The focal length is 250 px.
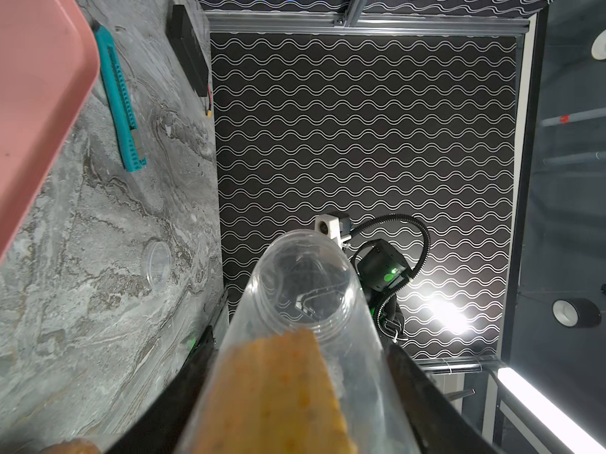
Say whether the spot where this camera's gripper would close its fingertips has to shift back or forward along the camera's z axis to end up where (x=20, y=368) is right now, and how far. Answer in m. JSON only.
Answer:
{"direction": "forward", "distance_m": 0.094}

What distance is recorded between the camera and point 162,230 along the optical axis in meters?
0.406

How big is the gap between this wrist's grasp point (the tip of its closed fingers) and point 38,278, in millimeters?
235

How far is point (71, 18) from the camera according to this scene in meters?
0.219

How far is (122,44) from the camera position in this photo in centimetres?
29.9

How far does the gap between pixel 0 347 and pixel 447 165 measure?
0.933m

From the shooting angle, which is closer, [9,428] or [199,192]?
[9,428]

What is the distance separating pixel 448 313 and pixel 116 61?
100.3 cm

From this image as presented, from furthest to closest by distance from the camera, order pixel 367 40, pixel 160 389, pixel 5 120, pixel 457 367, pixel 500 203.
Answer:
pixel 457 367 → pixel 500 203 → pixel 367 40 → pixel 160 389 → pixel 5 120

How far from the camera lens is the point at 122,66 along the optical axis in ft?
0.982

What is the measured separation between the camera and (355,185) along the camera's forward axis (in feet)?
2.565

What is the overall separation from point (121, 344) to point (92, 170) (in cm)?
19.2

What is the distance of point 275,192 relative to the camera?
774 mm

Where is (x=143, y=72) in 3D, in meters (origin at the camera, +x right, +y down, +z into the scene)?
(-0.223, -0.204, 0.347)

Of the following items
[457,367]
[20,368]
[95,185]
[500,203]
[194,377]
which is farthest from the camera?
[457,367]

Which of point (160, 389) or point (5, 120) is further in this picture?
point (160, 389)

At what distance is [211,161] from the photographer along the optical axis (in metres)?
0.681

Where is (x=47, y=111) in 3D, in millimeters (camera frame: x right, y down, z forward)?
(-208, -88, 201)

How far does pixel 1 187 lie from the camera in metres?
0.171

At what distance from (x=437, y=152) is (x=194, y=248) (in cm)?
73.7

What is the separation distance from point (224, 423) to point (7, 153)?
0.771ft

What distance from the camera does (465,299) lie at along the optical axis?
33.53 inches

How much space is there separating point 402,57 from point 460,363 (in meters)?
0.941

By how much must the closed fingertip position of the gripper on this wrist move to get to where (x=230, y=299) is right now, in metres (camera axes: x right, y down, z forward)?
(-0.231, 0.168, 0.720)

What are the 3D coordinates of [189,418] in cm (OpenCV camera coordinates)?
(-3.0, 4.7, 6.8)

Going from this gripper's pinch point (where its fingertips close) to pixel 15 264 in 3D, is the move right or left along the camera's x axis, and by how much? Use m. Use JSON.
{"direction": "left", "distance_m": 0.208}

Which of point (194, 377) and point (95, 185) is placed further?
point (95, 185)
